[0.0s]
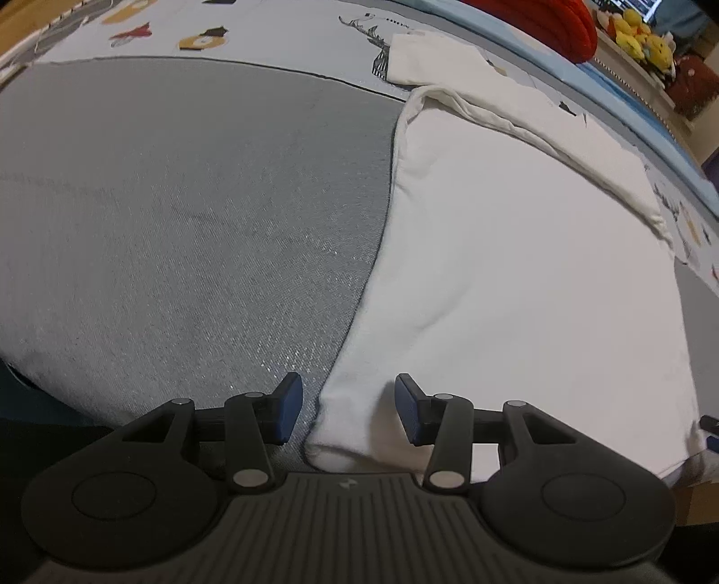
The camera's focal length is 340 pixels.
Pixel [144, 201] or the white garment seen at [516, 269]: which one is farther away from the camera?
The white garment seen at [516, 269].
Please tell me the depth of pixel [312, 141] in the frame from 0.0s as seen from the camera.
24.1 centimetres.
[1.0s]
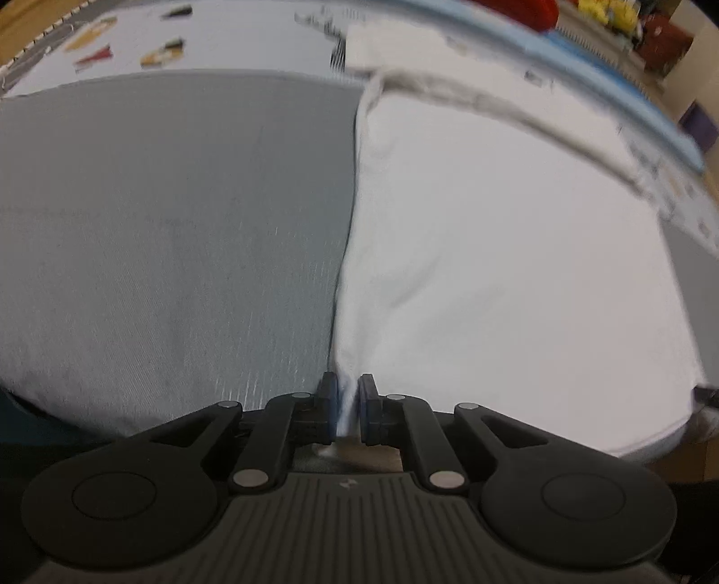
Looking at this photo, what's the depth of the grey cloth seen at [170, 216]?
19.9 centimetres.
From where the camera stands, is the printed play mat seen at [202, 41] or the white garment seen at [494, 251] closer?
The white garment.
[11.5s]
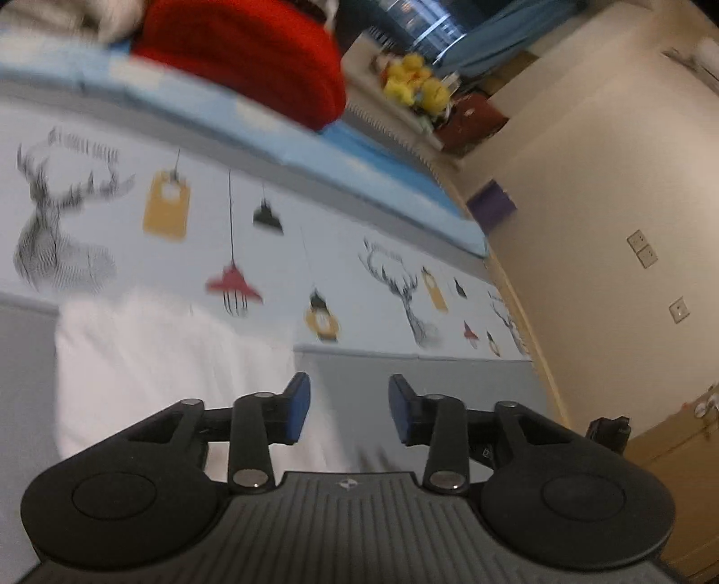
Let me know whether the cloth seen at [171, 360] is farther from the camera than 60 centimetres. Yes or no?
No.
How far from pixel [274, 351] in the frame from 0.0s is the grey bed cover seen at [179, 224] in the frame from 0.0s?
10.4 centimetres.
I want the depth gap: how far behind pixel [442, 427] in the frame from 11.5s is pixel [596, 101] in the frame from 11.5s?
109.0 centimetres.
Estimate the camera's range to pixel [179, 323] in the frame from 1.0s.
17.5 centimetres.
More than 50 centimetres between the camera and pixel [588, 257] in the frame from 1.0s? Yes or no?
No.
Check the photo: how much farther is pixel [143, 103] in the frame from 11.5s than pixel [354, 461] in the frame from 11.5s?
7.3 centimetres.
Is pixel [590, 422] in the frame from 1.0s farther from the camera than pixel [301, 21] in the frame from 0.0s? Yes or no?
No.
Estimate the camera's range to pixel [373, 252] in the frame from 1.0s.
21.4 centimetres.
